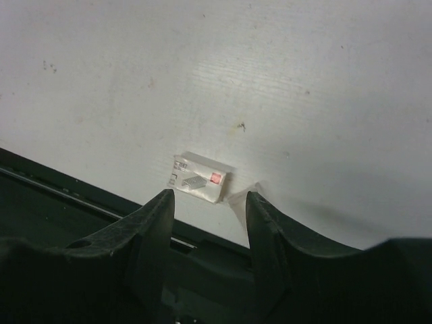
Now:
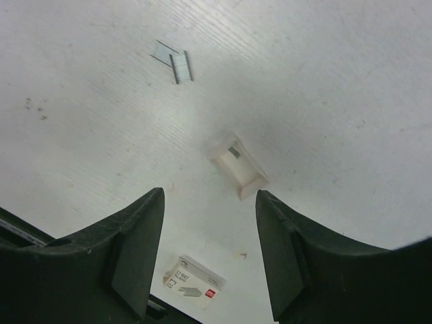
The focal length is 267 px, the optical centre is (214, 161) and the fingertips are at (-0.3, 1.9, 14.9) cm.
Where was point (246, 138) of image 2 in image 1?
out of view
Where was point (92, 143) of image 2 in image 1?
[86, 73]
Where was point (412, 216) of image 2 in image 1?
out of view
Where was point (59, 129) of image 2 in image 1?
[64, 75]
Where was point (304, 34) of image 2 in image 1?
out of view
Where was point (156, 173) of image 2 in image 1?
[136, 74]
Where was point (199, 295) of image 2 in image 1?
[204, 184]
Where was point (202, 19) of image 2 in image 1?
out of view
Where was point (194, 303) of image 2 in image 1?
[201, 197]
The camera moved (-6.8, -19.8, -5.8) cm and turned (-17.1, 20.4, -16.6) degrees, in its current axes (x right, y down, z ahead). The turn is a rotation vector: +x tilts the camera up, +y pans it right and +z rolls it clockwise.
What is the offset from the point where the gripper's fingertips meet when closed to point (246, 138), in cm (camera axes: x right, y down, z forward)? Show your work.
Same point in image 1: out of view, so can't triangulate
Depth by eye ≈ 23.1 cm
Right of the camera = (x - centre x) * depth / focal length = (246 - 214) * 23.1 / 267 = 2.8 cm
Down from the camera = (y - centre y) * depth / focal length = (138 - 161) * 23.1 / 267 = -2.0 cm
Offset = (right, down, depth) - fingertips = (2.8, -2.0, 23.1) - (-0.3, 1.9, 14.9) = (3.1, -3.9, 8.2) cm
Is that point where the fingertips would close? no
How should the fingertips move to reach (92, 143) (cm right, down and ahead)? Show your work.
Same point in image 1: (86, 73)
Lens distortion: small
Corrected for the turn = (86, 73) rotated by (17.1, -20.4, 16.6) degrees = (-46, -151)
Disparity in y = -151 - 143 = -294 px
Pixels from centre = -151 - 161 = -312 px
Depth = (focal length * move down - pixels from centre * move ahead) / disparity = (267 * (-19.8) - (-312) * (-5.8)) / (-294) = (-5286.6 - 1809.6) / (-294) = -7096.2 / (-294) = 24.1 cm
Right of the camera ≈ -11.2 cm
Down from the camera ≈ -1.6 cm
Offset = (right, down, depth) - fingertips = (-11.2, -1.6, 24.1) - (-0.3, 1.9, 14.9) = (-10.9, -3.5, 9.2) cm
Is that point where the fingertips would close? no
